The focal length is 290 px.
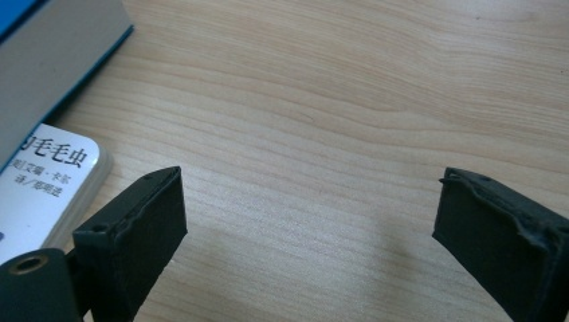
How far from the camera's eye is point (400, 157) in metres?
0.129

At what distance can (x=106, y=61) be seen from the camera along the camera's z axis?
0.506 feet

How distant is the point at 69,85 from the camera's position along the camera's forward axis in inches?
5.23

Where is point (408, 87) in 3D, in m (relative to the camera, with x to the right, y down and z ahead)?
(0.063, -0.037, 0.146)

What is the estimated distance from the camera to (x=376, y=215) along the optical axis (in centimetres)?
11.8

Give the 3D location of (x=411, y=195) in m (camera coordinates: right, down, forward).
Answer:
(0.053, 0.014, 0.122)

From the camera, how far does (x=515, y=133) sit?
13.4 cm

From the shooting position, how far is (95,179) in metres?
0.119

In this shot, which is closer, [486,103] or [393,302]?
[393,302]

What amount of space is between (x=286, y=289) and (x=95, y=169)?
0.294ft

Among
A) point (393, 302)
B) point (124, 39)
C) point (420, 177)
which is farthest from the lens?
point (124, 39)

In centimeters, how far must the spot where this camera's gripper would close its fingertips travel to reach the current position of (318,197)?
1.4

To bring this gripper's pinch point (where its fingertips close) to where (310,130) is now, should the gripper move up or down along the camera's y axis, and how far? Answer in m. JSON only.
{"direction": "up", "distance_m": 0.020}

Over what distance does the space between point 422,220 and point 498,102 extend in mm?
77

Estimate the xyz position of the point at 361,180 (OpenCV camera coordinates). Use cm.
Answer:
(3.3, 0.8, 12.5)

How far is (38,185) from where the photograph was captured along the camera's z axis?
11.2 cm

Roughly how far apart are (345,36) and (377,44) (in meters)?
0.018

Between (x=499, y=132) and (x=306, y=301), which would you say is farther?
(x=499, y=132)

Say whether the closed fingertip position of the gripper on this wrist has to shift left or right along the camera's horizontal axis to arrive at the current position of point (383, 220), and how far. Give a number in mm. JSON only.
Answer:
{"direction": "right", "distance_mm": 31}

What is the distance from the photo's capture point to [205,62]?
153mm

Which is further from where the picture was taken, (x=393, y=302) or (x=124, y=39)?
(x=124, y=39)

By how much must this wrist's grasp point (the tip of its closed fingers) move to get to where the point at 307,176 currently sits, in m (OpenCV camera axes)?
(0.001, 0.000, 0.013)

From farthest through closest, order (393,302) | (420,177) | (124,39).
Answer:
(124,39)
(420,177)
(393,302)

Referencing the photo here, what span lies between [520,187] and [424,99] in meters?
0.055

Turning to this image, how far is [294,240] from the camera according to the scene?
4.50 inches

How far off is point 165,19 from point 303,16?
0.080 meters

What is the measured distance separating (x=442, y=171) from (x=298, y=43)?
97 millimetres
